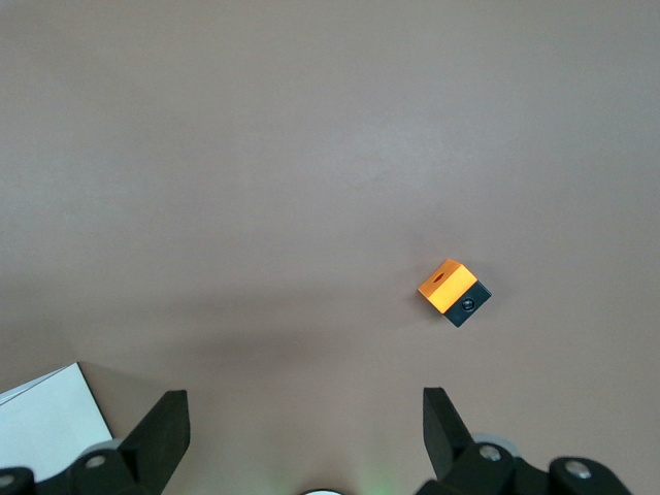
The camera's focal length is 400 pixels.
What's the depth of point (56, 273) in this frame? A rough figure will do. 66 cm
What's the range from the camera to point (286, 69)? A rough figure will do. 62 cm
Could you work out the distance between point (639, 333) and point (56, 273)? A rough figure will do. 98 cm
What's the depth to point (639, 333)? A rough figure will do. 66 cm
